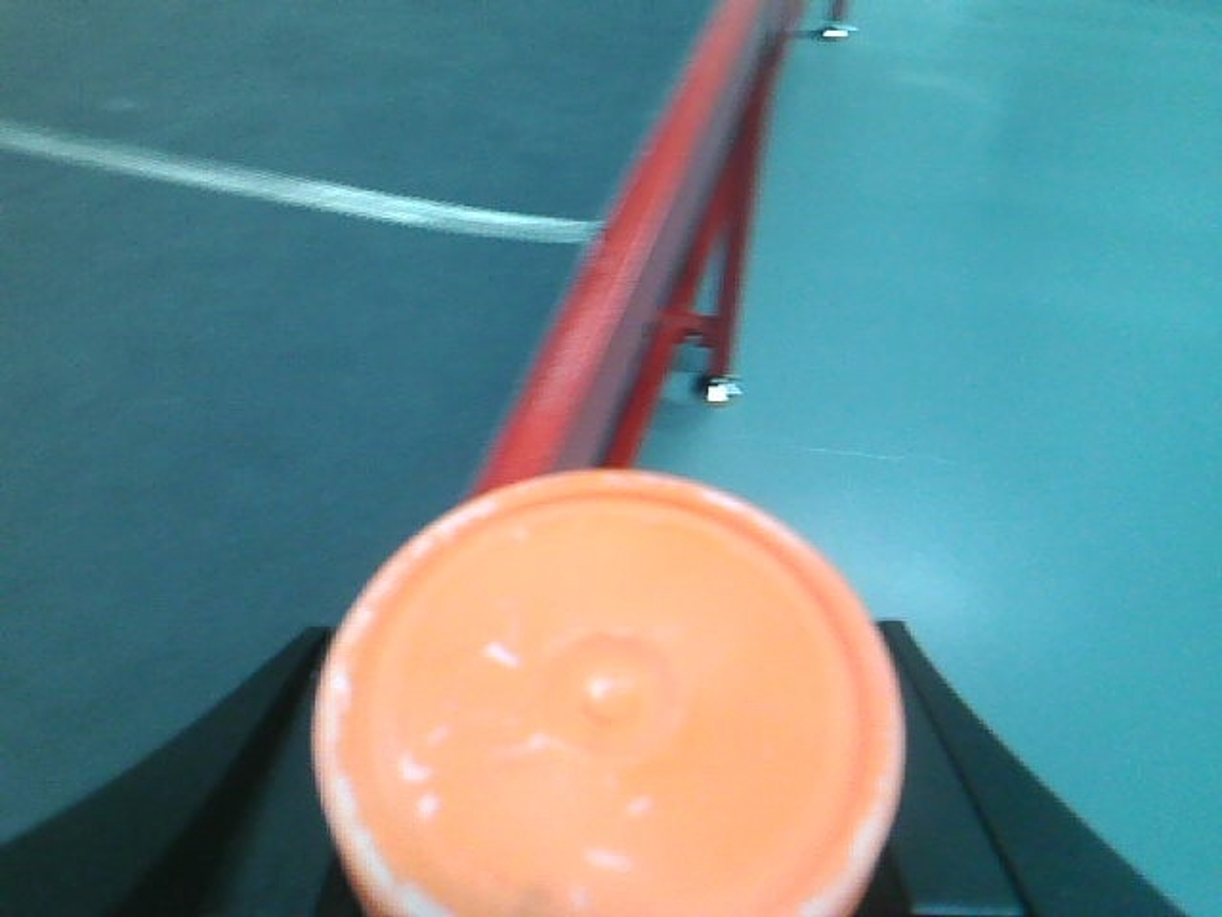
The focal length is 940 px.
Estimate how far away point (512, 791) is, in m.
0.083
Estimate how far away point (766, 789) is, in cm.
8.3
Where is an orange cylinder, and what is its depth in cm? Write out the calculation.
Pixel: (608, 698)
Edge pixels: (319, 693), (896, 693)
Span in pixels = 896 - 319 = 577 px
Physical span ≈ 5.5 cm
Distance from the camera = focal length × physical span / span in pixels = 940 × 5.5 / 577 = 9.0 cm
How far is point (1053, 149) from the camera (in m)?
2.037
